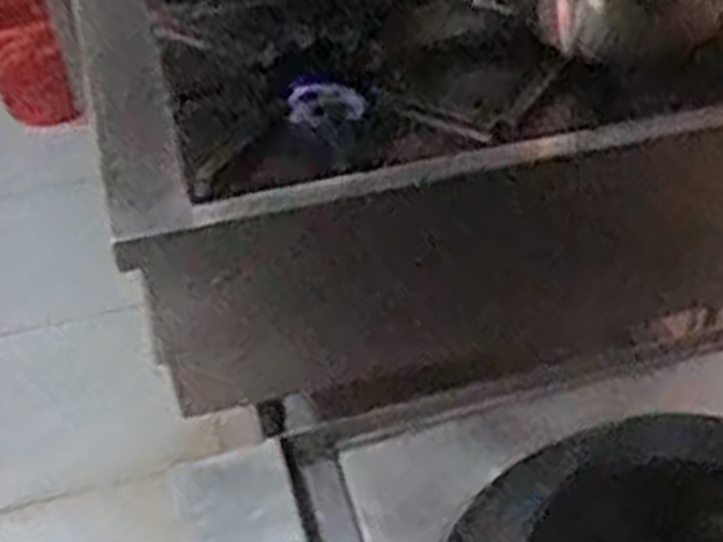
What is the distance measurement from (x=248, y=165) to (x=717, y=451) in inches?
20.21

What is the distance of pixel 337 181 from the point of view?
41.73 inches

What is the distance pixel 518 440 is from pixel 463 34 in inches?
17.11

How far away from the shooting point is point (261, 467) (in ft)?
3.143

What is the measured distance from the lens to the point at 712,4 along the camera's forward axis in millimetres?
1080

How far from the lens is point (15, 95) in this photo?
2.421 meters

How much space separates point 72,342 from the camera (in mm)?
1979

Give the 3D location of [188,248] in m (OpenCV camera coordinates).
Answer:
(-0.161, -0.019, 1.063)

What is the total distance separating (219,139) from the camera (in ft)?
3.651

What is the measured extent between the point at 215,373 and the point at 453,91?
0.384 metres

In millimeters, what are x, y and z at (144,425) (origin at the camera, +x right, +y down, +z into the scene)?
(-363, 260, 1867)

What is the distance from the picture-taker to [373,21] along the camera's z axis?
1.190m

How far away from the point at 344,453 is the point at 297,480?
0.056 metres

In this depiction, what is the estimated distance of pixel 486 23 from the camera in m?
1.168

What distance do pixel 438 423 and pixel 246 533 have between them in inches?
8.18

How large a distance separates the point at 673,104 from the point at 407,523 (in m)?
0.486

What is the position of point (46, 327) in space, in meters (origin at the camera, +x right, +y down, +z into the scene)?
(-0.565, 0.106, 2.035)

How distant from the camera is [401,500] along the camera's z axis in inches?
38.15
